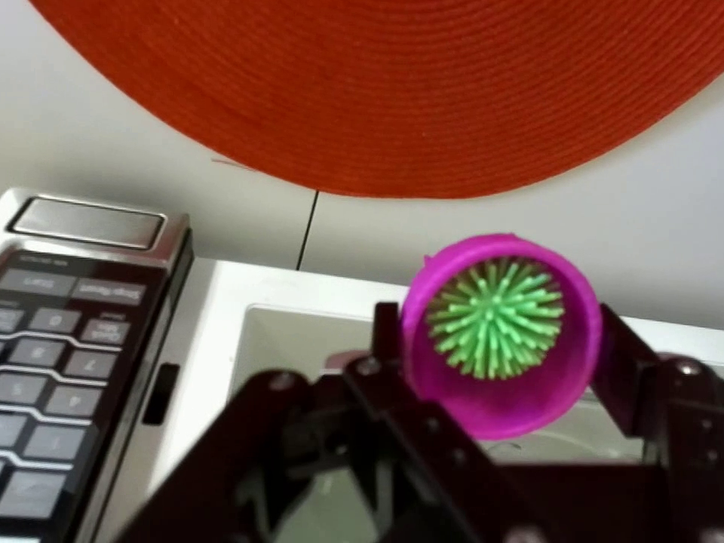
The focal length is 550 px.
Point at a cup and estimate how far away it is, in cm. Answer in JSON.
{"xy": [504, 407], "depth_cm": 16.4}
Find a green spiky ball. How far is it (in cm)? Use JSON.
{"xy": [498, 317], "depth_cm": 15.9}
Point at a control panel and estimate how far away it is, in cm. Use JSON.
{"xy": [6, 392], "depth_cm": 20.6}
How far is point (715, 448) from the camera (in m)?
0.090
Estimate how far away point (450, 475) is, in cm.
8.3
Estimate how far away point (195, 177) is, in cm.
31.3
